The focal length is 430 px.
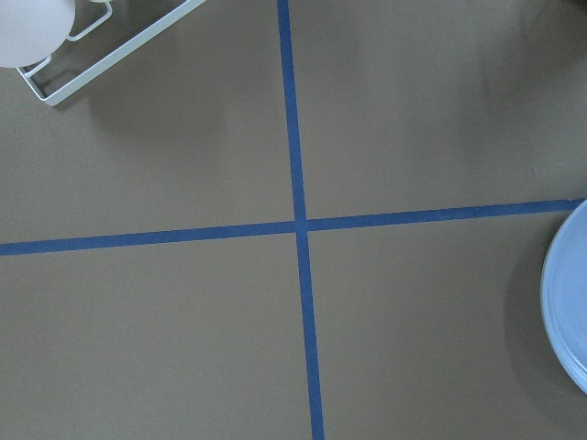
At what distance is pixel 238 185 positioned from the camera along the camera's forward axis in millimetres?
361

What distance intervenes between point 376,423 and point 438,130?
0.253 m

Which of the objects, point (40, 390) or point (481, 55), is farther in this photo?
point (481, 55)

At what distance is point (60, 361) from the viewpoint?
1.139 ft

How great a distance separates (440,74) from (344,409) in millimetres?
297

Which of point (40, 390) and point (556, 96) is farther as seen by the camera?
point (556, 96)

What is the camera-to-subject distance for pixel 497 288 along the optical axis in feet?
1.185

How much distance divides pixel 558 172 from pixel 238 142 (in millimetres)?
277

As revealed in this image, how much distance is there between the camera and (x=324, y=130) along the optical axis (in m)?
0.366

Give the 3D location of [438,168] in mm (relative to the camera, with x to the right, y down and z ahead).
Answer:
(124, -47, 367)

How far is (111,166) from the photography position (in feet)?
1.178

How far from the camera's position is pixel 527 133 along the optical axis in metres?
0.371

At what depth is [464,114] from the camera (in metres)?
0.371

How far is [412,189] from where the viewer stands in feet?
1.196

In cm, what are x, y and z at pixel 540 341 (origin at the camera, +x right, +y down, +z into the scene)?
(20.8, 10.0, 35.9)

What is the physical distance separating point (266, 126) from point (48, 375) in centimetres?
27.3

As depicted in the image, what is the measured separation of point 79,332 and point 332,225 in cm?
22.6

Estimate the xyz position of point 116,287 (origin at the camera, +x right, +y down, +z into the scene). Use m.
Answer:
(-0.146, 0.054, 0.352)

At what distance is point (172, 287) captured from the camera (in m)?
0.354

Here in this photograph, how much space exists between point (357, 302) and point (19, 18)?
0.308 m
